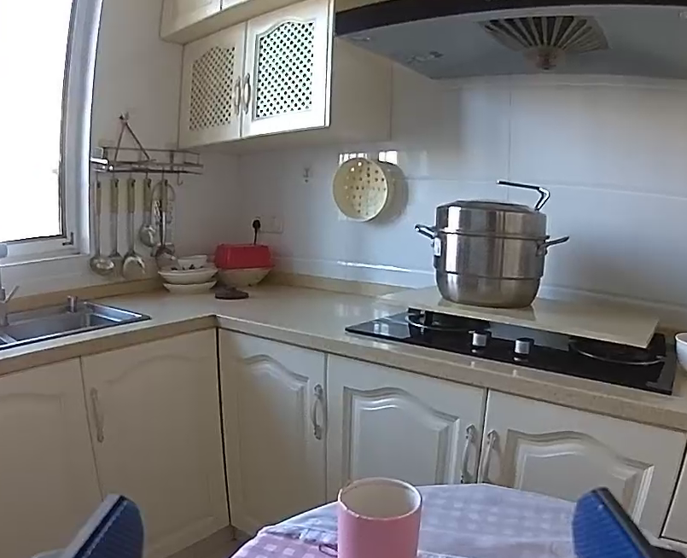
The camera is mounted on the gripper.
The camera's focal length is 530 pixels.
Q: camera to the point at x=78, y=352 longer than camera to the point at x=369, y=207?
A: No
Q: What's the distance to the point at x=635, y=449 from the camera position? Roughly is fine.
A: 3 ft
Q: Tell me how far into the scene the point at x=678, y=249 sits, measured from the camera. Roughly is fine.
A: 4 ft
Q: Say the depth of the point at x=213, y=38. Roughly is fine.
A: 6 ft
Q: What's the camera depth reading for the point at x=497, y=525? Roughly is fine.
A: 2 ft
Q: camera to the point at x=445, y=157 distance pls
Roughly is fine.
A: 5 ft
